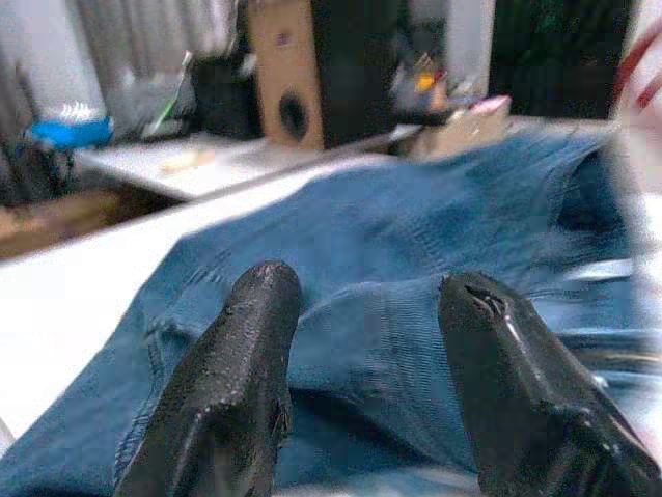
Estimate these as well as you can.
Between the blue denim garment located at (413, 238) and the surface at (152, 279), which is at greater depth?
The surface at (152, 279)
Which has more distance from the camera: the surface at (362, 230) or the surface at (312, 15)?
The surface at (312, 15)
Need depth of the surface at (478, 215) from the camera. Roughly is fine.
Approximately 30 cm
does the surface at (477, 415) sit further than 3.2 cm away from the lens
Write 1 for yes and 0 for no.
1
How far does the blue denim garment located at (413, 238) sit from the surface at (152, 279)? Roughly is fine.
Approximately 21 cm
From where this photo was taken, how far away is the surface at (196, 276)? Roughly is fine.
Approximately 34 cm
